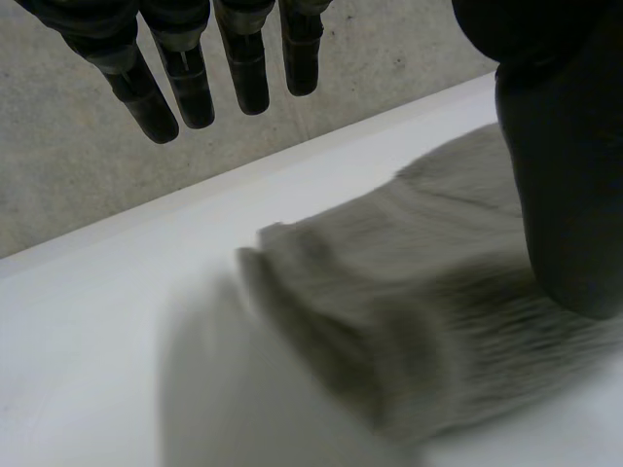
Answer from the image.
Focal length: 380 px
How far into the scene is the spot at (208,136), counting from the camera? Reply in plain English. Close to 23.8 inches.
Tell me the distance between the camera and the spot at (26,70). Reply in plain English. 19.0 inches, roughly.
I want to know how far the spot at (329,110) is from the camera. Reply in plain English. I'd say 26.5 inches.
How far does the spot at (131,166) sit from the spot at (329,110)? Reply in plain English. About 13.3 inches.
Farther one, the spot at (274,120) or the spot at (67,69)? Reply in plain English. The spot at (274,120) is more distant.
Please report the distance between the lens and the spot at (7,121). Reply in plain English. It's about 19.2 inches away.
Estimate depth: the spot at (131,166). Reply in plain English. Approximately 22.4 inches.
